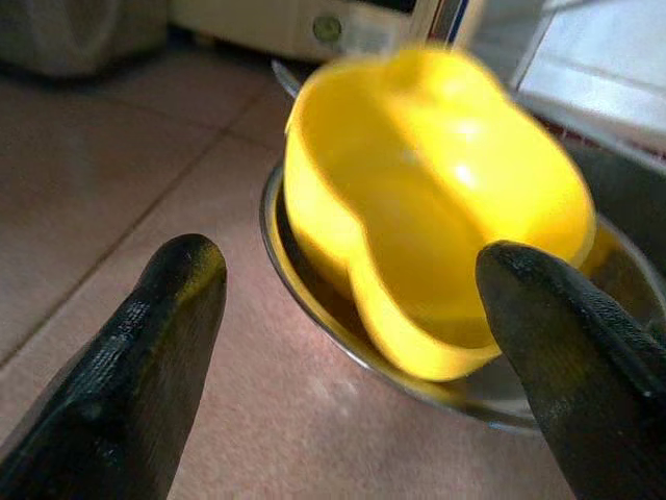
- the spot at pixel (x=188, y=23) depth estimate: 11.5 inches
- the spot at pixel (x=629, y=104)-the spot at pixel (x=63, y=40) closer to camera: The spot at pixel (x=63, y=40)
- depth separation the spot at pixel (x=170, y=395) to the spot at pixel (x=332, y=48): 8.8 inches
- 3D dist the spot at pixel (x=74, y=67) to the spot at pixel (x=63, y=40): 0.6 inches
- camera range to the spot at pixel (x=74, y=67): 8.8 inches
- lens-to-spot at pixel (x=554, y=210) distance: 6.2 inches
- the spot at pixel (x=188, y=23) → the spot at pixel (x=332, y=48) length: 4.1 inches
